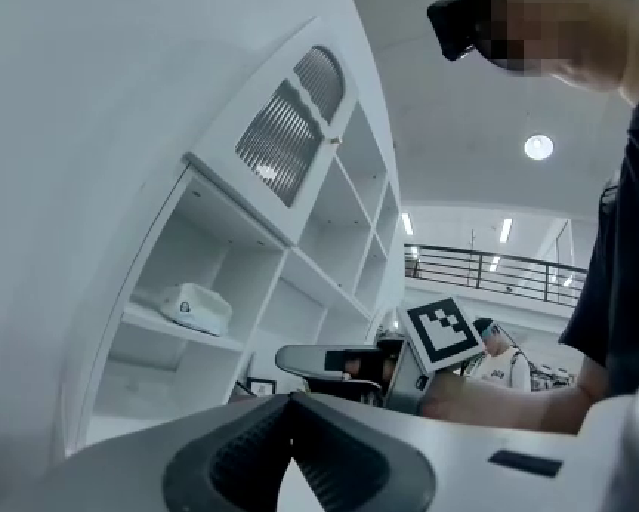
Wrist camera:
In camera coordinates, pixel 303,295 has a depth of 39.7 inches.
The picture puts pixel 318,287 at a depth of 32.1 inches.
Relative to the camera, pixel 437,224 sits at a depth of 211.3 inches.
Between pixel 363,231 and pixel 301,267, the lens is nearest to pixel 301,267.
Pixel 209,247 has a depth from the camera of 23.0 inches.
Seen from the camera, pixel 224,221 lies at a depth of 18.0 inches.
